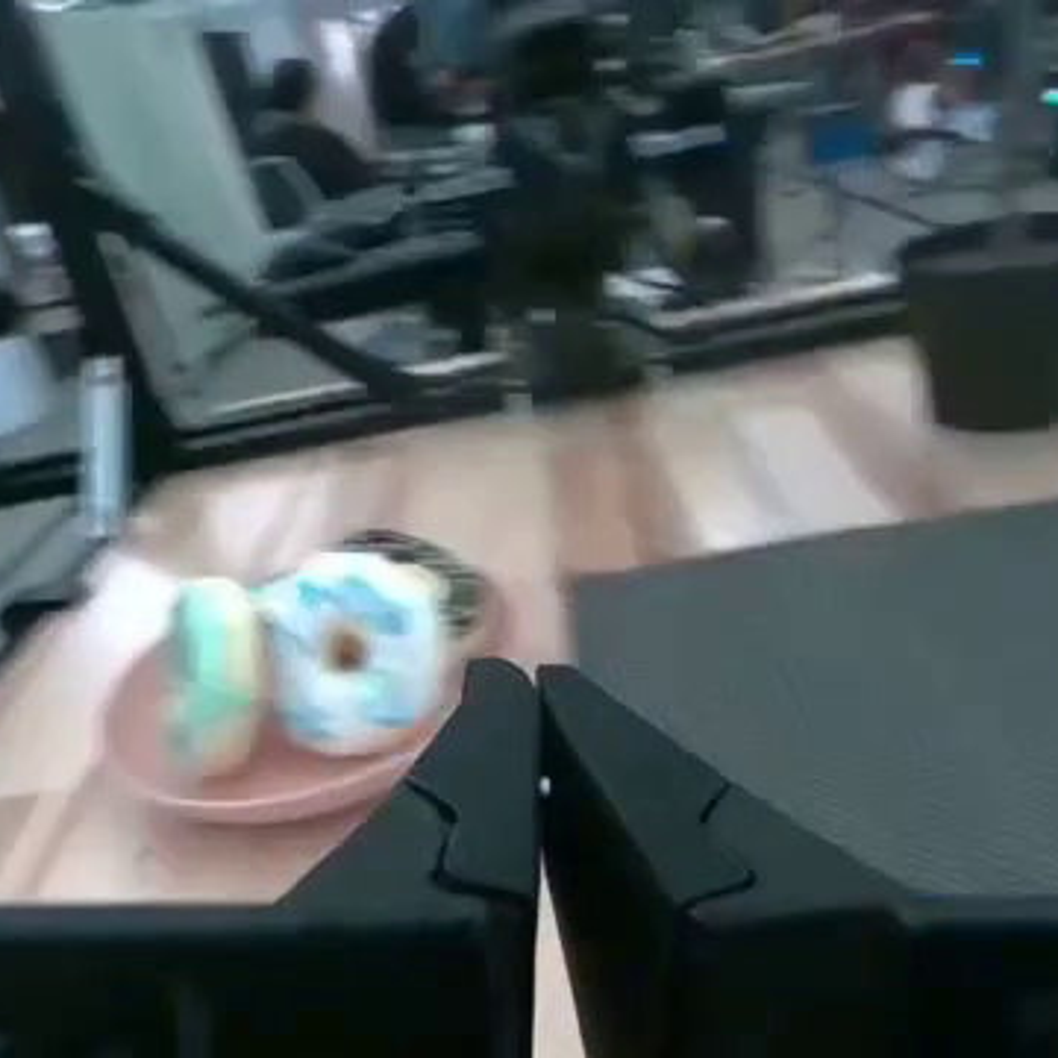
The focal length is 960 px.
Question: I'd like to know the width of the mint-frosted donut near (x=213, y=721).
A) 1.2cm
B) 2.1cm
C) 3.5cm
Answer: C

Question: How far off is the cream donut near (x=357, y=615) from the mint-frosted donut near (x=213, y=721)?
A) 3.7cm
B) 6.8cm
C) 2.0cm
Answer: B

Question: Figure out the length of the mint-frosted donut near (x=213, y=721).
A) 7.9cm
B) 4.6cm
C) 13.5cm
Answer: A

